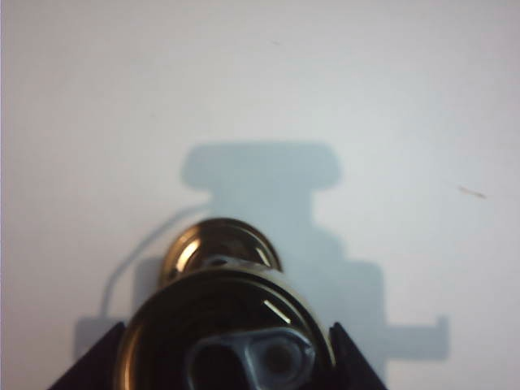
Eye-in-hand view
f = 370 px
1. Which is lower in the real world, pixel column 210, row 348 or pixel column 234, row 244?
pixel column 234, row 244
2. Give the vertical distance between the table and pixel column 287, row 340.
0.104 metres
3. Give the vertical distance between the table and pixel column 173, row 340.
0.104 metres
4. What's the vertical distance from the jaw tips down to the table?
0.095 metres
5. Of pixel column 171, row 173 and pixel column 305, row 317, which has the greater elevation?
pixel column 305, row 317
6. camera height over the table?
0.195 metres
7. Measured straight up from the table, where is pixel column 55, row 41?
0.000 metres
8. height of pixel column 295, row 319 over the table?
0.103 metres
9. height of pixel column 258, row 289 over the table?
0.104 metres
